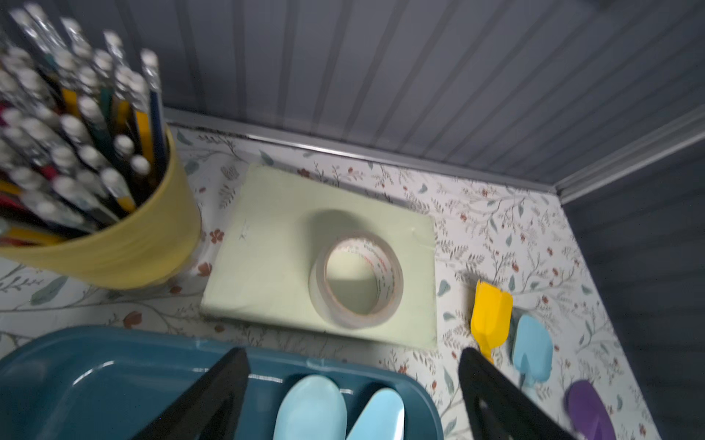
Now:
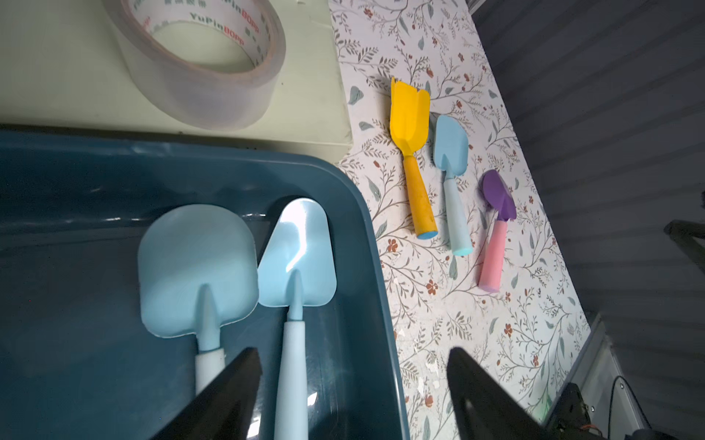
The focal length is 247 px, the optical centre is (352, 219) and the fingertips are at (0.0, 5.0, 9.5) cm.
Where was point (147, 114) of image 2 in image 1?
[312, 318]
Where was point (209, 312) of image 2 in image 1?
out of view
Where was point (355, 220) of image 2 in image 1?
[427, 426]
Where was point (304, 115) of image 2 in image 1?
[403, 320]
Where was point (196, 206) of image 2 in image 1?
[318, 378]
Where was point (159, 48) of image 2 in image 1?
[334, 301]
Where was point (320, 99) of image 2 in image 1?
[417, 308]
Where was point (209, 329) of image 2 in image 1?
out of view
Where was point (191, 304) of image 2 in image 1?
out of view
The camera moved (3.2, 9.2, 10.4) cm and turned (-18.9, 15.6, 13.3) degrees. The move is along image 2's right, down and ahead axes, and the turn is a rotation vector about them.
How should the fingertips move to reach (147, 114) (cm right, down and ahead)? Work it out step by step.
Same point in image 1: (312, 318)
Lens distortion: small, but non-square pixels can throw off triangulation
Depth ≈ 16.5 cm
Right of the camera ≈ -13.7 cm
Down from the camera ≈ -6.6 cm
From the fingertips = (right, down, depth) − fingertips = (-13.7, -6.6, 16.5) − (0.0, 5.0, 9.5) = (-13.7, -11.6, 7.0) cm
If I closed now, would that point be between the fingertips? no
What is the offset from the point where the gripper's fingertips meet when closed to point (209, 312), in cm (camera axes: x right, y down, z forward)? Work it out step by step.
Same point in image 1: out of view, so can't triangulate
Depth ≈ 18.1 cm
Right of the camera ≈ -10.4 cm
Down from the camera ≈ 6.4 cm
From the fingertips = (right, down, depth) − fingertips = (-10.4, 6.4, 18.1) − (0.0, 5.0, 9.5) = (-10.4, 1.4, 8.6) cm
If I closed now, would that point be between the fingertips? no
